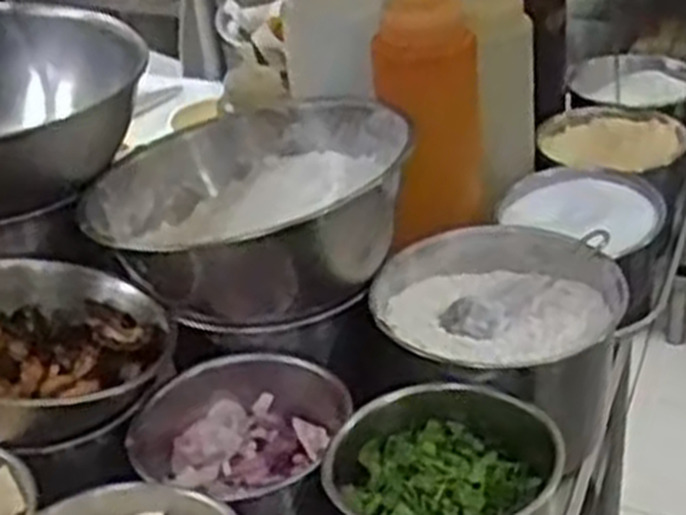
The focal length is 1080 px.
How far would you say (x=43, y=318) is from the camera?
2.205ft

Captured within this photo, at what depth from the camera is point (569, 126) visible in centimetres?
85.5

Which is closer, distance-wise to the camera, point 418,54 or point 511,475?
point 511,475

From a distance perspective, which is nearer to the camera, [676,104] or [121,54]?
[121,54]

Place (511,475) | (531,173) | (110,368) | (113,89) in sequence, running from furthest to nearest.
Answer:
(531,173) > (113,89) > (110,368) > (511,475)

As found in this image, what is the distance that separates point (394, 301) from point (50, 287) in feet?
0.68

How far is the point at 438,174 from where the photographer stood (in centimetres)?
77.3

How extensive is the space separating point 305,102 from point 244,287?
15.8cm

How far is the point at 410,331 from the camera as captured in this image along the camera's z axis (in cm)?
65.9

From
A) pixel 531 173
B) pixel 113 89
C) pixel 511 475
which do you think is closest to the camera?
pixel 511 475

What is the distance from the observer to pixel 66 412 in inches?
23.28

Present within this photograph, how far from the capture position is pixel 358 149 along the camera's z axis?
72.2 centimetres

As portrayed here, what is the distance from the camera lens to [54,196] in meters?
0.69

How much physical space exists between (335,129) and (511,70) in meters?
0.12

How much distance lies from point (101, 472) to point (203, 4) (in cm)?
55.3

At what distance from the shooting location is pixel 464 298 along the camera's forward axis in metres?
0.68

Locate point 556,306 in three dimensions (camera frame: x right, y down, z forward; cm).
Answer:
(13.6, 3.1, 67.6)

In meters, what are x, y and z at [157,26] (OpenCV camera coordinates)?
(-0.359, -0.452, 2.219)

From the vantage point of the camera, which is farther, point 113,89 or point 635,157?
point 635,157

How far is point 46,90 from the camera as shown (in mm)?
748

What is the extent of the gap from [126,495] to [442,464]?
16.4 centimetres

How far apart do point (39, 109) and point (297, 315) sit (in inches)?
8.97

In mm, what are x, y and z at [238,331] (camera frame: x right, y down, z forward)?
(-61, 45, 654)
